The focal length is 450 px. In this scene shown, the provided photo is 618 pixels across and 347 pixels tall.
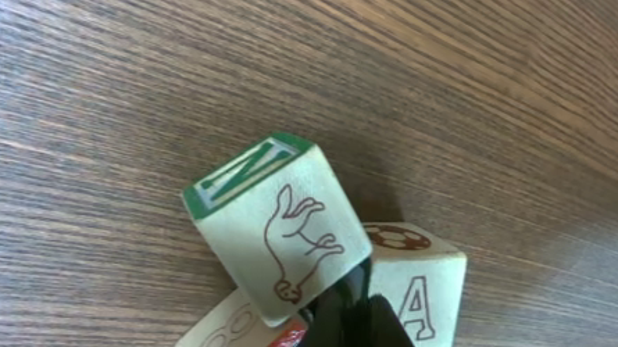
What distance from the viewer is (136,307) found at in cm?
11.8

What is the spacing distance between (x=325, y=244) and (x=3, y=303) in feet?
0.237

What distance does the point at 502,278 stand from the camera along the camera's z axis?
0.166 m

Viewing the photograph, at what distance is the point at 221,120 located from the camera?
0.382 feet

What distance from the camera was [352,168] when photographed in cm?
13.3

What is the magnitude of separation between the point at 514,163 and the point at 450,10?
6.0 centimetres

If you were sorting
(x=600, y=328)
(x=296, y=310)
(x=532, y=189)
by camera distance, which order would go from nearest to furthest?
(x=296, y=310), (x=532, y=189), (x=600, y=328)

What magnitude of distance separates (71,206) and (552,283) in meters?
0.173

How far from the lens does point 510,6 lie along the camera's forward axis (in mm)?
142

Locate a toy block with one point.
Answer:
[279, 239]

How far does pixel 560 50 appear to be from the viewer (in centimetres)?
15.4

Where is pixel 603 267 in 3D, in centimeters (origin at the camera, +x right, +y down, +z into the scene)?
(13.2, 4.2, 18.9)

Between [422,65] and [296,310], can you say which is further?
[422,65]

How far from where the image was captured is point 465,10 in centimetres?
13.6

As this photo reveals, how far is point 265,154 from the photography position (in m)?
0.107

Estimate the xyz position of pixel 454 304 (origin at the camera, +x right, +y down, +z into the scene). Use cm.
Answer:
(3.9, 3.5, 11.8)

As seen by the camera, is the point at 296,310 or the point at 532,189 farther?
the point at 532,189
